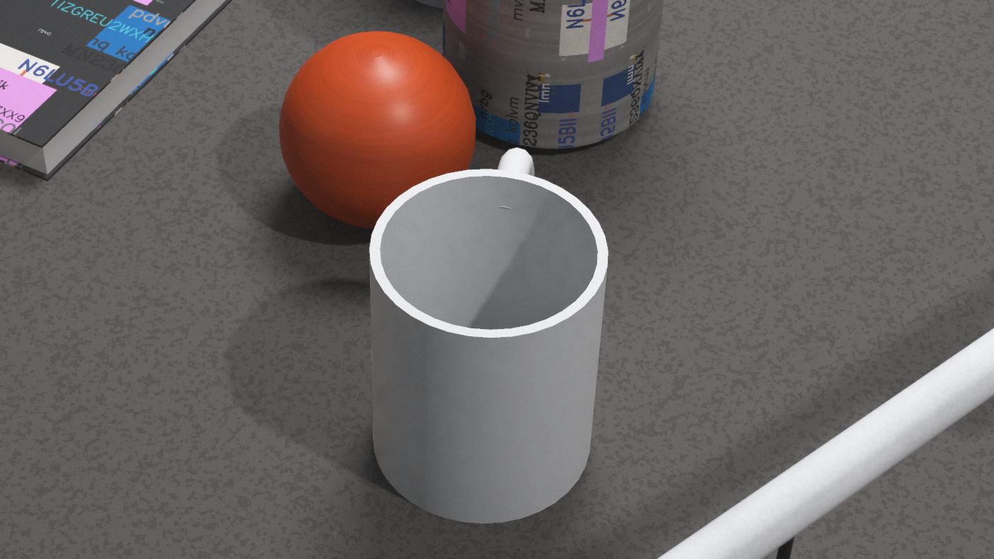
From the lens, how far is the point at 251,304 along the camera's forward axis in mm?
704

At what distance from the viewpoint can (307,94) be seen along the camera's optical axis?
0.693 metres

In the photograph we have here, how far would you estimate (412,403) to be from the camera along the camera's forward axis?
0.614 meters

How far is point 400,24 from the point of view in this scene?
809mm

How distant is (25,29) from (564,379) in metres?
0.281

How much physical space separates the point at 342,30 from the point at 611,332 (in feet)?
0.599

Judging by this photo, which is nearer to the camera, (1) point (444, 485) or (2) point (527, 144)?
(1) point (444, 485)

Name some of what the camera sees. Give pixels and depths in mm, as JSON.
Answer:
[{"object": "ball", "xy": [373, 123], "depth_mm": 683}]

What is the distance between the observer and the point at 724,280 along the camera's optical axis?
28.27 inches

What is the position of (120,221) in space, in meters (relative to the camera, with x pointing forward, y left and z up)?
(0.729, 0.130, 0.020)

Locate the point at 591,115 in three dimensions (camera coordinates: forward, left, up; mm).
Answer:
(746, -33, 58)

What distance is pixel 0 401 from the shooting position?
67.1 centimetres

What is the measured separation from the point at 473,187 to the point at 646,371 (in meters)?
0.098

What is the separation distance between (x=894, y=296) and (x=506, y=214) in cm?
15.4

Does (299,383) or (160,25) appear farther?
(160,25)

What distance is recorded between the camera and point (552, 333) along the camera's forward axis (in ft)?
1.932

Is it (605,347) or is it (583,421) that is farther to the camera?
(605,347)

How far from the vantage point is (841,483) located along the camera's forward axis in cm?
39.8
